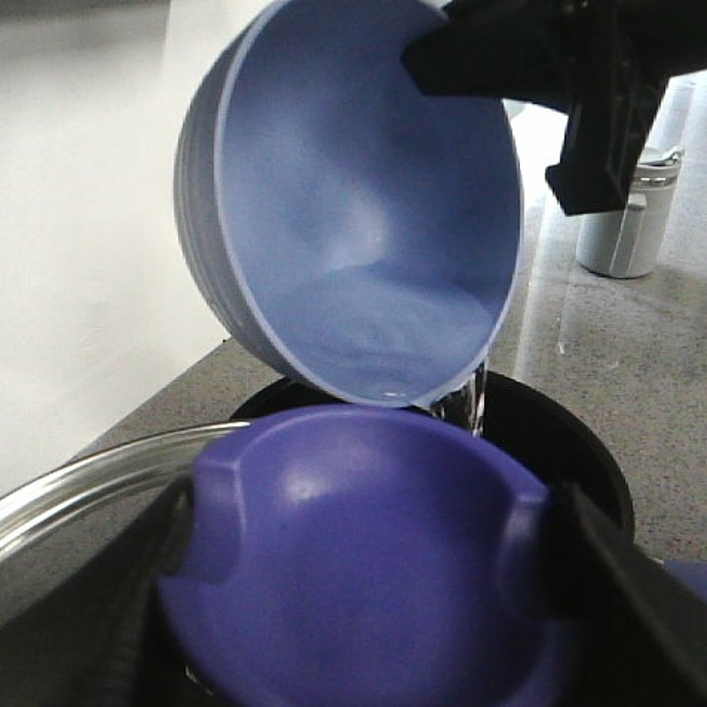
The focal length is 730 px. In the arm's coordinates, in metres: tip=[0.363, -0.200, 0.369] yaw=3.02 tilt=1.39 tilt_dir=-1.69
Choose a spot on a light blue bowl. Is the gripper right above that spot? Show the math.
Light blue bowl: at (348, 201)
Spot straight below the gripper: (374, 566)
Error right in the image ~ -0.009 m
Error up in the image ~ 0.209 m
Image right, in the arm's axes = (cos(yaw), sin(yaw)) = (cos(3.02), sin(3.02)) = (-0.993, 0.121)
Image up, in the arm's axes = (-sin(yaw), cos(yaw)) = (-0.121, -0.993)
Move = error right * image right + error up * image up = -0.009 * (-0.993, 0.121) + 0.209 * (-0.121, -0.993) = (-0.016, -0.209) m
Goal = tip + move = (0.363, -0.200) + (-0.016, -0.209) = (0.347, -0.409) m
Distance to move = sqrt((-0.016)**2 + (-0.209)**2) = 0.210 m
Lined up (within 0.02 m)? 0.210 >= 0.02, so no
